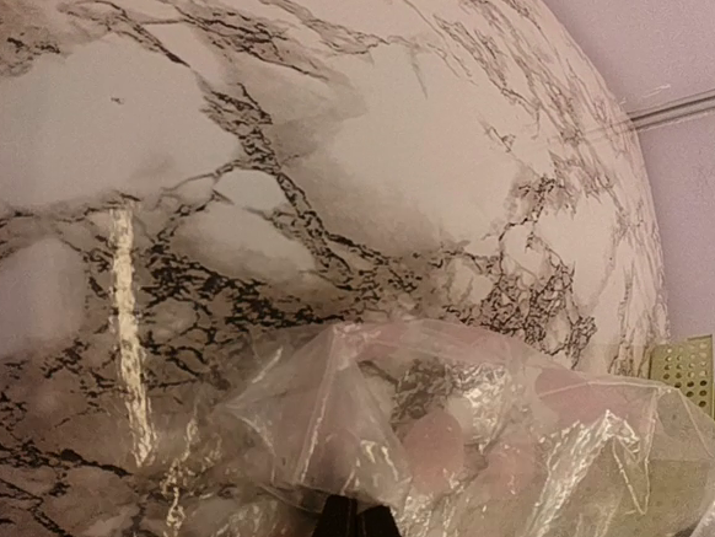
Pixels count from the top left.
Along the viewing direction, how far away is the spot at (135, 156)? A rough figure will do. 8 centimeters
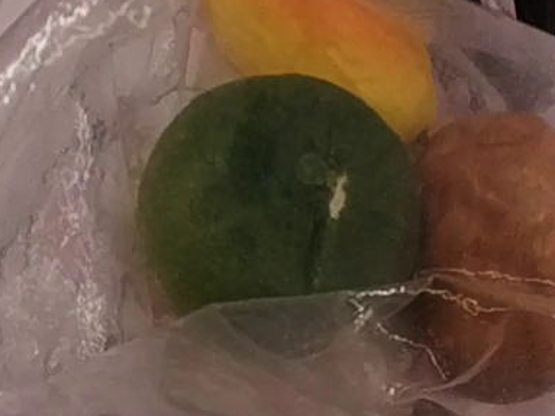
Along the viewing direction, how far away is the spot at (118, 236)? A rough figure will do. 15 centimeters
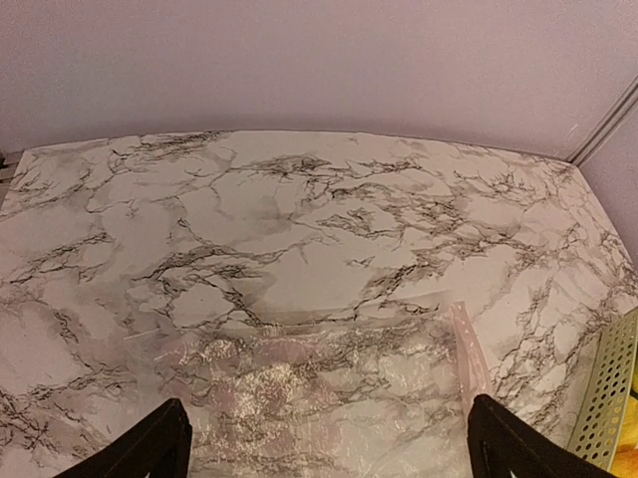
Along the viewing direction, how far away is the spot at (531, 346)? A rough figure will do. 35 centimeters
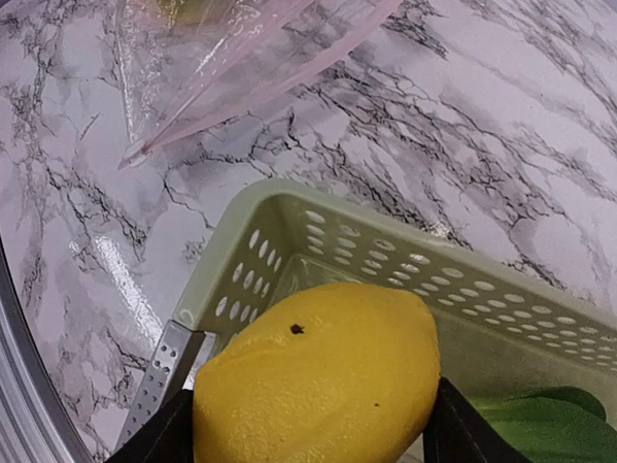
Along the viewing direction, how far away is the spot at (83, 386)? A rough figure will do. 19 centimeters
